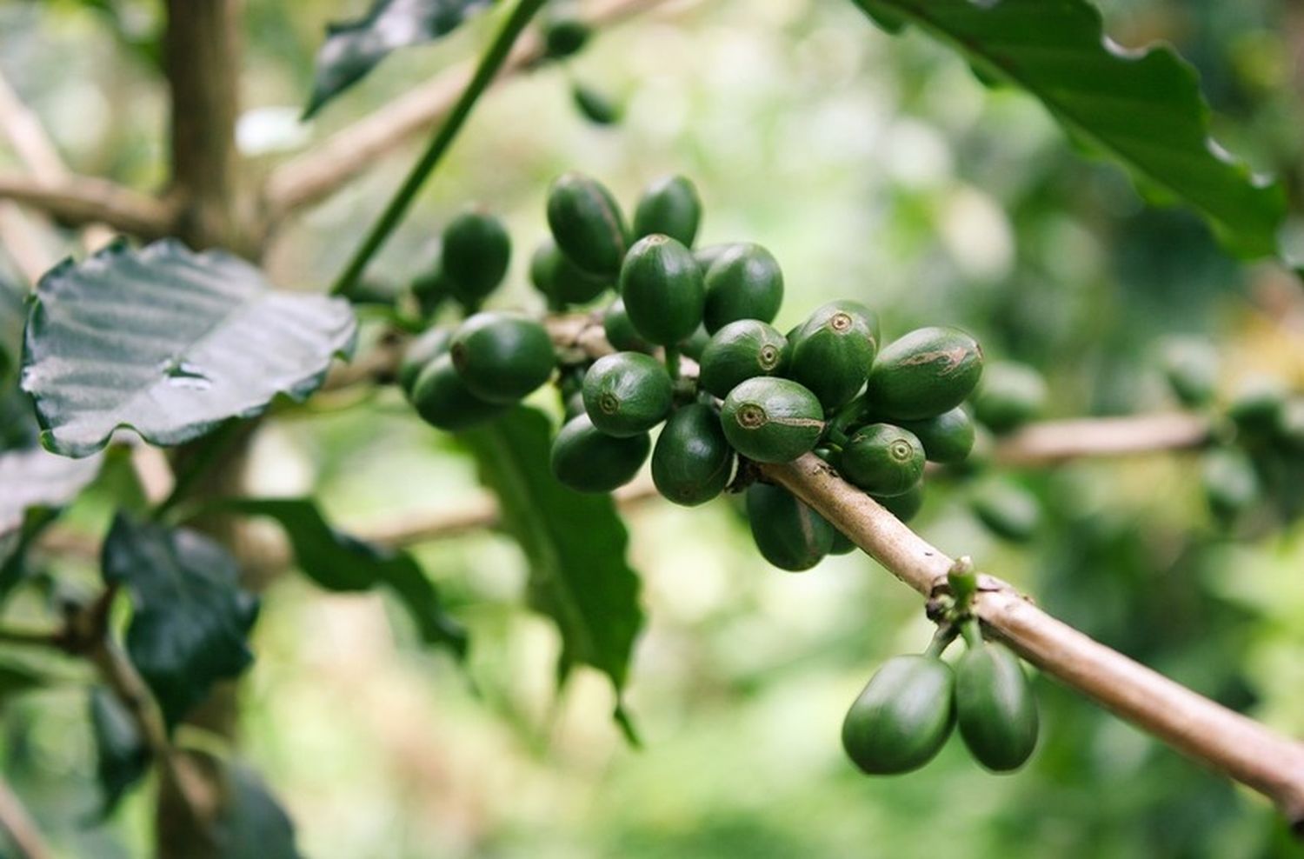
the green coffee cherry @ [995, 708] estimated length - 0.6 in
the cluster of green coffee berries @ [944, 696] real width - 0.9 in
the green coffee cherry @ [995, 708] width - 0.4 in
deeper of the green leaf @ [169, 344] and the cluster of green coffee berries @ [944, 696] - the green leaf
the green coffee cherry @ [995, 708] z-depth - 8.6 in
